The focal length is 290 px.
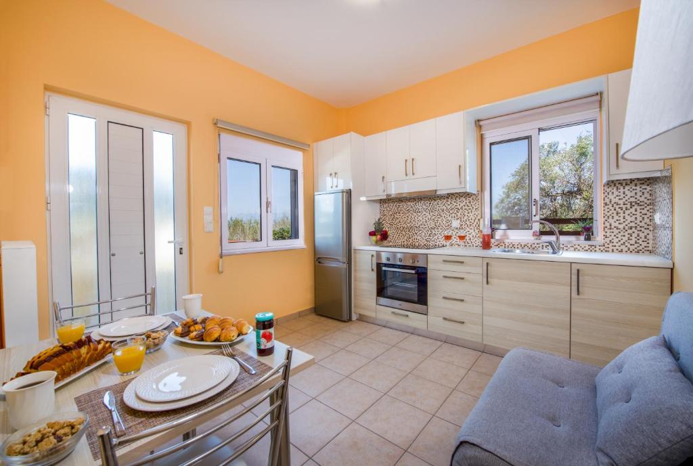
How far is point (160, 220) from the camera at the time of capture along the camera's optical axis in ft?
9.02

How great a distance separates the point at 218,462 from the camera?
3.27ft

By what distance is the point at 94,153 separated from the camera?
7.83 feet

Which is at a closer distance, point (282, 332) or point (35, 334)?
point (35, 334)

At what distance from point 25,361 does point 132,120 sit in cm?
219

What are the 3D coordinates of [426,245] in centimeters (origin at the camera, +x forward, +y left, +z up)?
(374, -102, -16)

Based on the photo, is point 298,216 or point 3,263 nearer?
point 3,263

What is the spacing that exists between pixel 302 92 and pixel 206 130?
1.53 m

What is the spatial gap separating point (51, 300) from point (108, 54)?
77.4 inches

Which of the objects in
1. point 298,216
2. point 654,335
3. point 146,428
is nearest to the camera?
point 146,428

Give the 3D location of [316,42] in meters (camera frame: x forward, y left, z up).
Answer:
(2.94, 0.30, 1.91)

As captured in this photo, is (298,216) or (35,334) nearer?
(35,334)

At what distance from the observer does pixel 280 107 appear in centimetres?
367

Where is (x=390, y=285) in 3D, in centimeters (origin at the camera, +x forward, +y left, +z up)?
(346, -51, -61)

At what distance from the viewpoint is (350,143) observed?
3676 millimetres

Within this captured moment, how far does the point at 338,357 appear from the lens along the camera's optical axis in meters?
2.71

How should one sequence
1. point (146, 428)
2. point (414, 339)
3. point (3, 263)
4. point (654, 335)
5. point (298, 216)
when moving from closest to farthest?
point (146, 428), point (3, 263), point (654, 335), point (414, 339), point (298, 216)

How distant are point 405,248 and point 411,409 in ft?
5.92

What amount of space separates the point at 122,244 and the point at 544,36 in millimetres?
4378

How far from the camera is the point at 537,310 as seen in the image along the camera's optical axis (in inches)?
97.5

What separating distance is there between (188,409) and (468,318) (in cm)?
264

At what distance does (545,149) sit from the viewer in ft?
10.0

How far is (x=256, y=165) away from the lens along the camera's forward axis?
347cm
